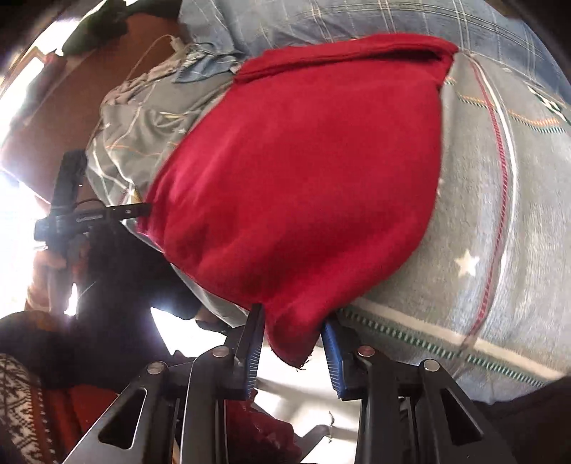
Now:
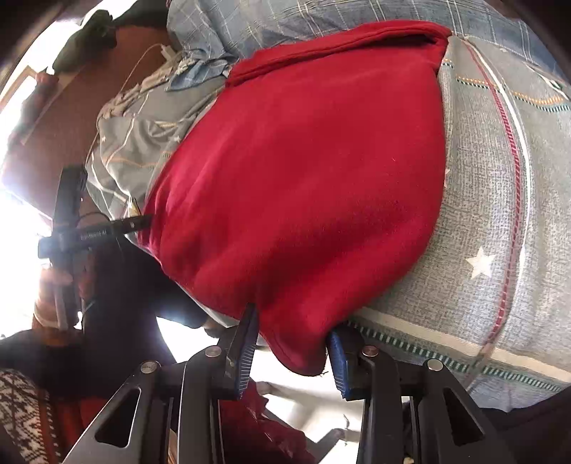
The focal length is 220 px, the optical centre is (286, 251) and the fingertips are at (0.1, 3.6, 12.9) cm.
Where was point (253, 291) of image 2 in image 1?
[257, 280]
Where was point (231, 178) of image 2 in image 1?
[237, 172]
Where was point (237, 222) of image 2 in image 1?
[243, 217]
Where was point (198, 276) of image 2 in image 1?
[202, 264]
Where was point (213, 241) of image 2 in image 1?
[219, 231]
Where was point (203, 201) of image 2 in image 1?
[210, 192]
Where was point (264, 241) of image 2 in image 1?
[270, 234]
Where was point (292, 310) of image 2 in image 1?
[291, 302]
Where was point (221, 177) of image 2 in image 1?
[228, 171]
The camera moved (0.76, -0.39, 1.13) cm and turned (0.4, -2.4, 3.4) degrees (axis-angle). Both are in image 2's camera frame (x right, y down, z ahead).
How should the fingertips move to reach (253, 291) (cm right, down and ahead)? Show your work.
In image 1: (257, 280)
Lens distortion: small
Without the rotation = (257, 280) rotated by (-0.4, 2.4, -3.4) degrees = (268, 283)
Shift in x = 268 - 253 = 15 px
Pixels from centre = 268 - 286 = -18 px
Depth = (focal length * move right - pixels from centre * move ahead) / shift = (220 * 0.76 - (-18) * 1.13) / 15 = (167.2 - (-20.34)) / 15 = 187.54 / 15 = 12.5 cm
Right of the camera = (x - centre x) * depth / focal length = (253 - 286) * 12.5 / 220 = -1.9 cm
Down from the camera = (y - centre y) * depth / focal length = (291 - 251) * 12.5 / 220 = 2.3 cm
From the fingertips = (right, down, depth) - fingertips = (-1.9, 2.3, 12.5) - (0.1, 3.6, 12.9) = (-2.0, -1.3, -0.4) cm
Would the fingertips close on that exact spot? maybe
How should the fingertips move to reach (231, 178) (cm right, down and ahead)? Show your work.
In image 1: (237, 172)
Lens distortion: too large to triangulate
Depth ~ 16.4 cm
Right of the camera ~ -4.4 cm
Down from the camera ~ -5.8 cm
From the fingertips = (right, down, depth) - fingertips = (-4.4, -5.8, 16.4) - (0.1, 3.6, 12.9) = (-4.5, -9.4, 3.5) cm
Would the fingertips close on that exact spot? no
